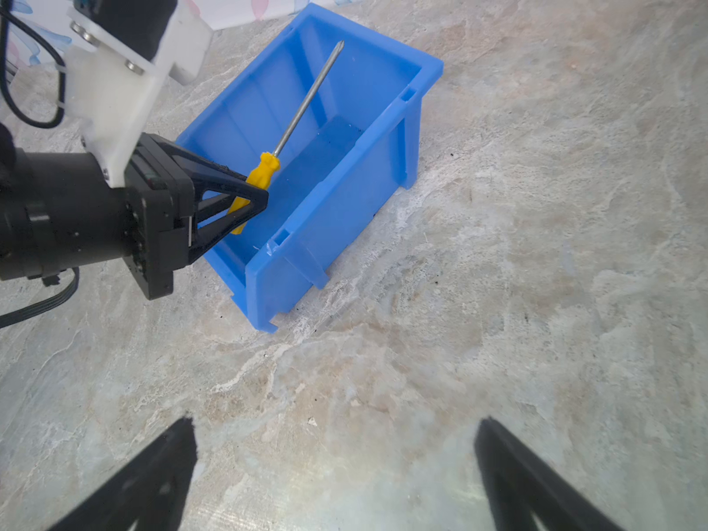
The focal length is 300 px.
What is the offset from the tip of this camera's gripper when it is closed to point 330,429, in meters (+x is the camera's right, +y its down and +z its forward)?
(-0.016, 0.087, 0.171)

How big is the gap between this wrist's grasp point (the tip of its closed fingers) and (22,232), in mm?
160

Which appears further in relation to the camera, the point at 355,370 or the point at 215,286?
the point at 215,286

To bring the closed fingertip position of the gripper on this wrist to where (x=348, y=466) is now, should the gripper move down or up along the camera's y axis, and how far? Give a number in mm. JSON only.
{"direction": "down", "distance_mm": 110}

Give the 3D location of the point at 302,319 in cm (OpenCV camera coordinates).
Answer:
(-5.3, 5.1, 30.2)

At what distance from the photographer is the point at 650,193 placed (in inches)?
10.95

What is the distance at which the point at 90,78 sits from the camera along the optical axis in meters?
0.150

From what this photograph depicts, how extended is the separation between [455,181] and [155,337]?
1.207 ft

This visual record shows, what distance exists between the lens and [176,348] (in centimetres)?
31.9

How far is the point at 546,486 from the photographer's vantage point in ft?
0.224

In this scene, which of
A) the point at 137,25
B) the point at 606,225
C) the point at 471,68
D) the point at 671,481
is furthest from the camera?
the point at 471,68

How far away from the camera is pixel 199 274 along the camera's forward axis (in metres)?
0.343

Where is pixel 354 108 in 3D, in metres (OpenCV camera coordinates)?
(-0.001, -0.165, 0.334)

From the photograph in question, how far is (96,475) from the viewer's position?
11.47 inches

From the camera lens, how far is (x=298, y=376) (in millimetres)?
285

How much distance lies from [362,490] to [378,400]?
0.066 meters

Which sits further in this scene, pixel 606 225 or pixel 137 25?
pixel 606 225

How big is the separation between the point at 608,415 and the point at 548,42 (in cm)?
36.2

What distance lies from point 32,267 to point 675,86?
51.9cm

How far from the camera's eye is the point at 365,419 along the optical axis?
0.263 metres

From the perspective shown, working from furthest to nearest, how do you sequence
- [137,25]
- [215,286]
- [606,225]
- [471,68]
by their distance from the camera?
[471,68] > [215,286] > [606,225] > [137,25]

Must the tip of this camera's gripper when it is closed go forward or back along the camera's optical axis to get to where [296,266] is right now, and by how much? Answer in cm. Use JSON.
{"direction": "forward", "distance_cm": 14.3}

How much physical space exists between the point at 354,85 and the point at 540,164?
200mm

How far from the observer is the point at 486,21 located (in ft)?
1.235

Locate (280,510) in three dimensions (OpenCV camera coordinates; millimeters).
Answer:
(-63, 196, 253)

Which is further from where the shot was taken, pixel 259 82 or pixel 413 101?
pixel 259 82

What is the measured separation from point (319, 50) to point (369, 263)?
0.206 metres
